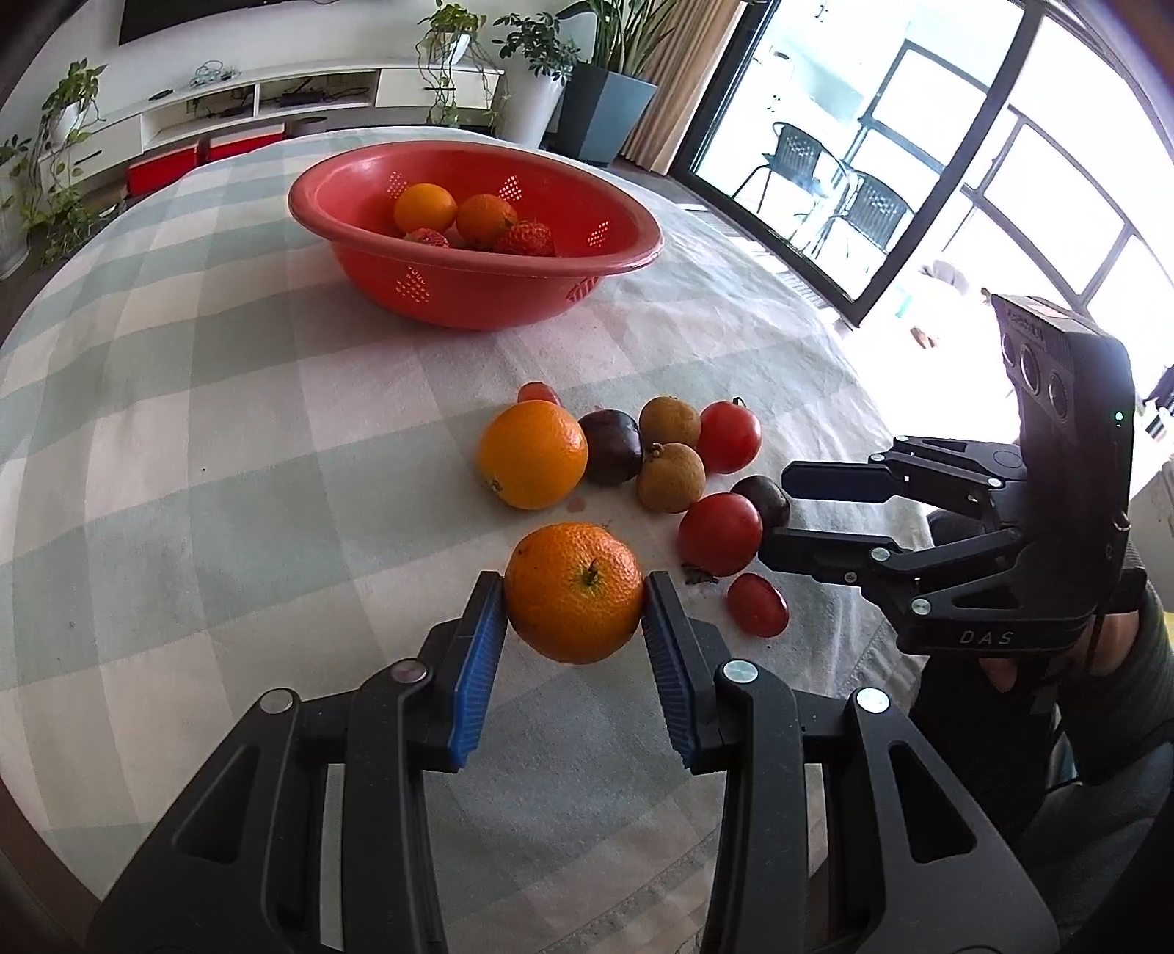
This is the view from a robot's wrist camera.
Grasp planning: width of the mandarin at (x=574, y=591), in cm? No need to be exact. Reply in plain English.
For the mandarin at (x=574, y=591), the width is 4 cm.

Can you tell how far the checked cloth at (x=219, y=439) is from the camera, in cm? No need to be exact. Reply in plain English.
The range from the camera to the checked cloth at (x=219, y=439) is 14 cm.

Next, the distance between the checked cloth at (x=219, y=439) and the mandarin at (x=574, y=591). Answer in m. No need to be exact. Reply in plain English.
The vector from the checked cloth at (x=219, y=439) to the mandarin at (x=574, y=591) has a length of 0.15 m.

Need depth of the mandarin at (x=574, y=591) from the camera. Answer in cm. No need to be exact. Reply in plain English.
Along the camera's viewing axis, the mandarin at (x=574, y=591) is 11 cm out.

